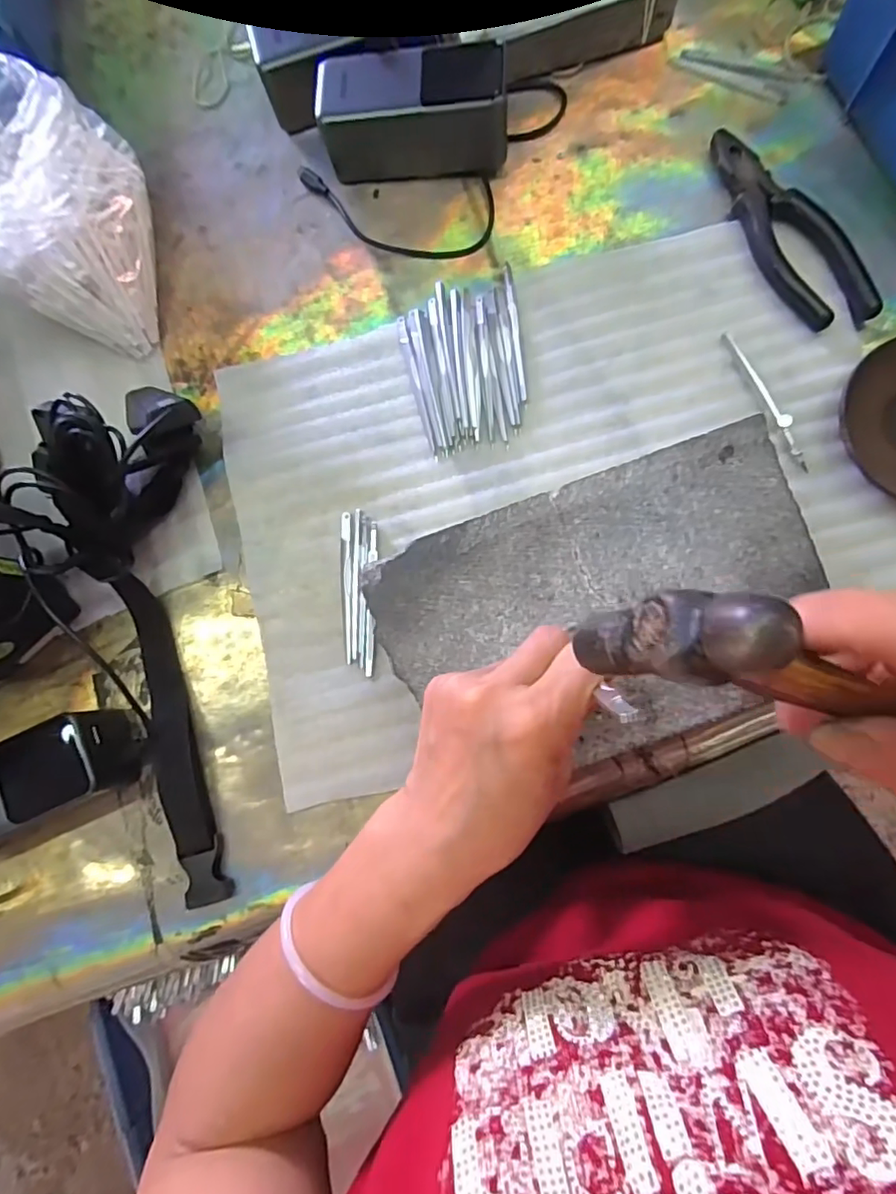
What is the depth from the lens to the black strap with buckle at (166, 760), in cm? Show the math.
Edge pixels: (132, 574), (212, 905)
Physical size parallel to the image plane ≈ 22.6 cm
Size in pixels = √((212 − 132)² + (905 − 574)²) = 341 px
Focal length ≈ 560 px
Depth = focal length × physical size ÷ size in pixels = 560 × 22.6 ÷ 341 = 37.1 cm
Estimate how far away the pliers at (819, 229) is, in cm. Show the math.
Edge pixels: (713, 133), (861, 329)
Physical size parallel to the image plane ≈ 16.8 cm
Size in pixels = √((861 − 713)² + (329 − 133)²) = 246 px
Depth = focal length × physical size ÷ size in pixels = 560 × 16.8 ÷ 246 = 38.2 cm
